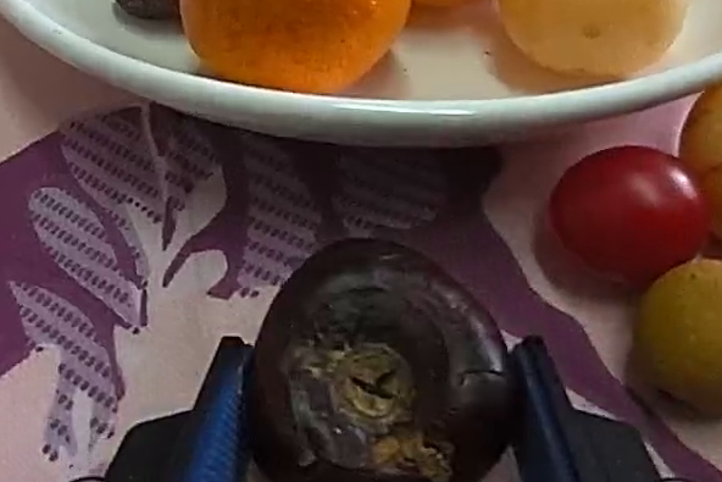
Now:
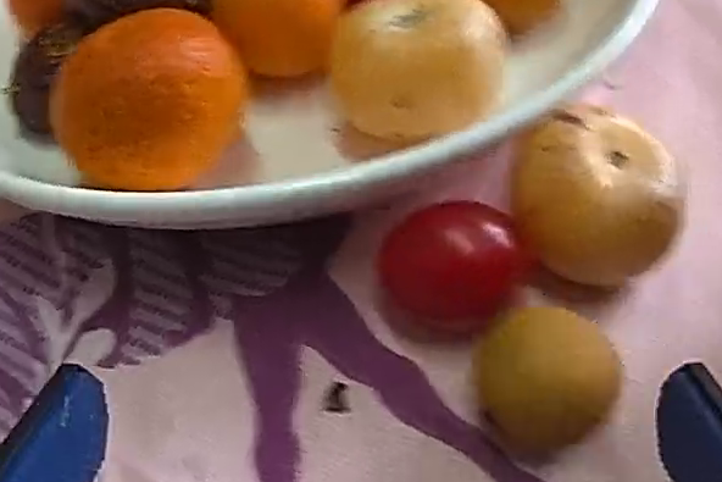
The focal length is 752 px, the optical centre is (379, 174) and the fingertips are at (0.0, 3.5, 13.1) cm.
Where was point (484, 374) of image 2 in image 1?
[645, 337]
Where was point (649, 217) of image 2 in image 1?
out of view
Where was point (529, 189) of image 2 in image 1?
[712, 144]
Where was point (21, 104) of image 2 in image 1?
out of view
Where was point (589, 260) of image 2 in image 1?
out of view
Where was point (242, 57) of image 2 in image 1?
out of view
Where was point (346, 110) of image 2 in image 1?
[513, 33]
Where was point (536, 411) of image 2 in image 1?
[702, 382]
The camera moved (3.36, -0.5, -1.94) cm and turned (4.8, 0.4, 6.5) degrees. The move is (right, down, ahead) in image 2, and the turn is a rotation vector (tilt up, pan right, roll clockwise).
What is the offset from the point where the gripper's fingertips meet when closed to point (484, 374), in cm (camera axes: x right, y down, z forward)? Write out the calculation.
In image 1: (645, 337)
Lens distortion: too large to triangulate
Depth: about 13.7 cm
Right of the camera: about 2.0 cm
Down from the camera: about 3.8 cm
Offset = (right, down, depth) - fingertips = (2.0, 3.8, 13.7) - (0.0, 3.5, 13.1) = (2.0, 0.3, 0.6) cm
Between the fingers? maybe
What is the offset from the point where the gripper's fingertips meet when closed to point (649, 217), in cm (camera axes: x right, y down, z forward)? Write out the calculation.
In image 1: out of view, so can't triangulate
Depth: about 15.3 cm
Right of the camera: about 5.8 cm
Down from the camera: about 0.9 cm
Offset = (right, down, depth) - fingertips = (5.8, 0.9, 15.3) - (0.0, 3.5, 13.1) = (5.8, -2.6, 2.2) cm
Between the fingers? no
